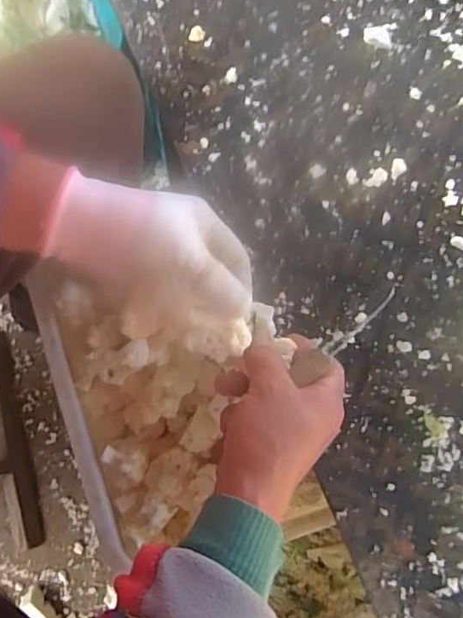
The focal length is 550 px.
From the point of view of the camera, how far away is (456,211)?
18.33 inches

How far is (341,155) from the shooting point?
47.8 centimetres

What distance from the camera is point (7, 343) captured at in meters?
0.808

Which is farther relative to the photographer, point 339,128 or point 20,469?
point 20,469

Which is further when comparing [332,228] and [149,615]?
[332,228]

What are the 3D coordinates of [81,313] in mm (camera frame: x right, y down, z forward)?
(-146, 5, 525)

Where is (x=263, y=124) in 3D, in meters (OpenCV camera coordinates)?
(0.026, -0.160, 0.490)

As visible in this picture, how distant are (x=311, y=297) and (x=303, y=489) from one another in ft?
0.584

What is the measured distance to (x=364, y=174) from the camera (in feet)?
1.555

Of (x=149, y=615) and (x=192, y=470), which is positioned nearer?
(x=149, y=615)

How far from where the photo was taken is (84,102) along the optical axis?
0.408m

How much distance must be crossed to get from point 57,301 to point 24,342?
1.072ft

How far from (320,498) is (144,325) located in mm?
248

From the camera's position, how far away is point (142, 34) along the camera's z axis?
0.519m

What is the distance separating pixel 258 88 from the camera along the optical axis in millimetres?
500

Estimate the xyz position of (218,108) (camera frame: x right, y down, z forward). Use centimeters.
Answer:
(-1.2, -17.6, 49.5)

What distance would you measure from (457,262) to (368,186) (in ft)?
0.311

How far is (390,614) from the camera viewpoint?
15.67 inches

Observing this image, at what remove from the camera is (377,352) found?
1.446 ft

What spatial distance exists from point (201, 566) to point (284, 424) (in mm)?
89

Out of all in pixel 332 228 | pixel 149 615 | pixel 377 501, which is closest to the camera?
pixel 149 615

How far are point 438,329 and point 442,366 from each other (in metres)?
0.029

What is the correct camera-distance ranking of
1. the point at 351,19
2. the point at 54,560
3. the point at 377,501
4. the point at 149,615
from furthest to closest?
the point at 54,560 > the point at 351,19 > the point at 377,501 > the point at 149,615
